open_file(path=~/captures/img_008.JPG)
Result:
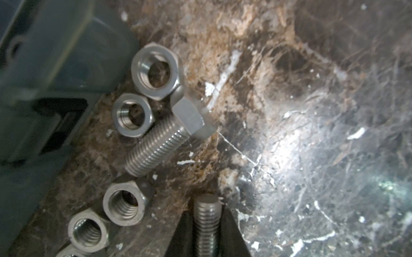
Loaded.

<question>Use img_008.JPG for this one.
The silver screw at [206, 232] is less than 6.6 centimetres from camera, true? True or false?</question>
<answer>False.</answer>
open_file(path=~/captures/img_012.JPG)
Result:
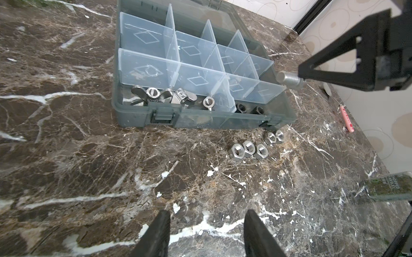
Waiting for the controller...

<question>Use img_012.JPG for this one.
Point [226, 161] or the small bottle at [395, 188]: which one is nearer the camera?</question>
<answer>Point [226, 161].</answer>
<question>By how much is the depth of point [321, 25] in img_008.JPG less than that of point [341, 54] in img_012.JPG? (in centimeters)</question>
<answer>11.7 centimetres.</answer>
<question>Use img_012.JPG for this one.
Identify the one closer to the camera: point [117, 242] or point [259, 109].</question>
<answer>Point [117, 242].</answer>
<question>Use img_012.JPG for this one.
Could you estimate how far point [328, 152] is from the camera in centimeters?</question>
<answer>38.6 centimetres.</answer>
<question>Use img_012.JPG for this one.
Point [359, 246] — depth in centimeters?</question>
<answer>29.5 centimetres.</answer>
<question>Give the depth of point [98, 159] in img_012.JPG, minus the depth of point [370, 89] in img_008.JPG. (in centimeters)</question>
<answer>9.2 centimetres.</answer>
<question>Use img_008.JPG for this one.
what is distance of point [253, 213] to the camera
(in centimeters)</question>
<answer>9.8 centimetres.</answer>
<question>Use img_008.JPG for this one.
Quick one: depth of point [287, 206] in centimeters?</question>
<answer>9.7 centimetres.</answer>
